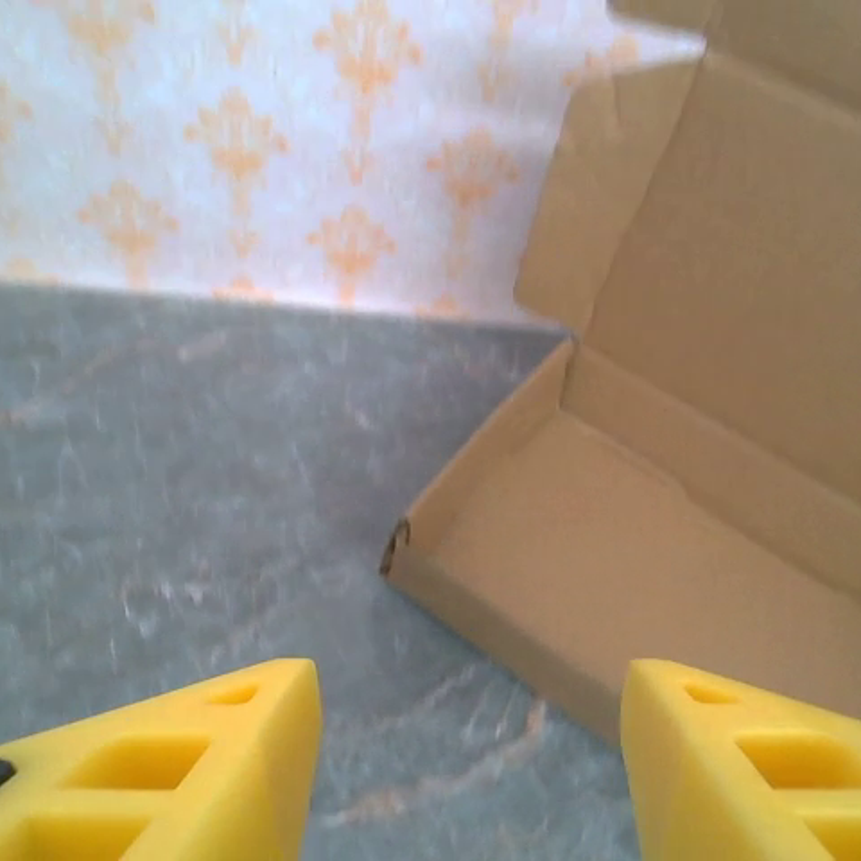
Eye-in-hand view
What lateral offset do the fingertips have to make up to be aligned with the cardboard near (x=770, y=476)?
A. 16.0 cm to the left
B. 16.0 cm to the right
-> B
Tell me the distance from the viewpoint to the cardboard near (x=770, y=476).
A. 19.8 cm
B. 37.5 cm
-> B
